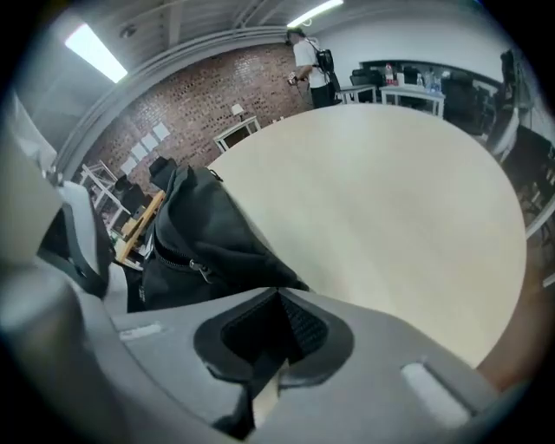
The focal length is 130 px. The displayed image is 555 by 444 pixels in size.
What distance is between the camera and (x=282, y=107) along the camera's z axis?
2.642 meters

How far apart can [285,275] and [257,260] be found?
0.032 m

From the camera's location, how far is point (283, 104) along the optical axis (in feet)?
8.585

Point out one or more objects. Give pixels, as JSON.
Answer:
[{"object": "bag", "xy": [204, 230]}]

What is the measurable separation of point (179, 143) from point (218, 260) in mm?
3001

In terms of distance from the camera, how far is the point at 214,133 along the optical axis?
220.2 cm

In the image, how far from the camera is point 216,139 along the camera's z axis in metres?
2.006

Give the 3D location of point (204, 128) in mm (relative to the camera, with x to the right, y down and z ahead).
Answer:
(-1490, -1852, 2036)

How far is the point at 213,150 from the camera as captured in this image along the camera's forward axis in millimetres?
2361

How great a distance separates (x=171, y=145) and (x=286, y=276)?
3.057m

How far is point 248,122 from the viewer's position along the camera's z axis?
79.15 inches

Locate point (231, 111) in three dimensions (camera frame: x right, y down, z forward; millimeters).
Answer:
(-1013, -2310, 2136)

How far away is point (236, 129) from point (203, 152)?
2.852 feet

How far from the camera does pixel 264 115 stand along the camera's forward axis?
2.565 m

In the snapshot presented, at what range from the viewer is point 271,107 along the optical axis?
253.7cm
